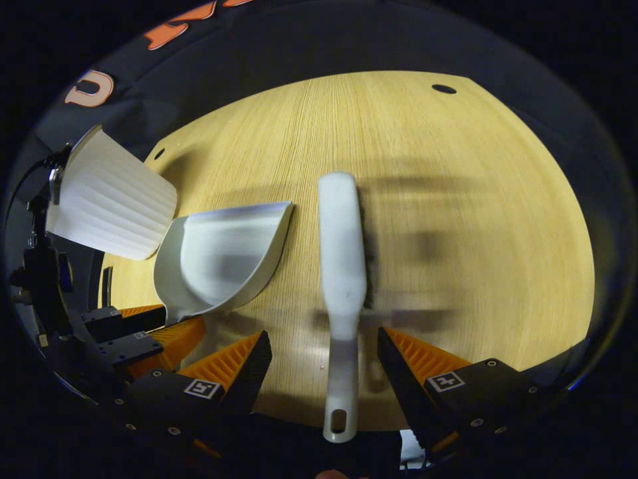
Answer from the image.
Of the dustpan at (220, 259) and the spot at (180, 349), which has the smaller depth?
The nearer one is the spot at (180, 349).
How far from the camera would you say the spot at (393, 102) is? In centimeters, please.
Estimated at 26.6 cm.
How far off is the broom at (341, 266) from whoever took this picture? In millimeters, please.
Looks like 159 mm.
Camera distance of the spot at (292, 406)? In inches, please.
About 6.4 in.
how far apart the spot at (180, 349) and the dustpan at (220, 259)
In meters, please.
The distance is about 0.136 m.
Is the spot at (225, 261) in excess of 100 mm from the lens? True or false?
True.
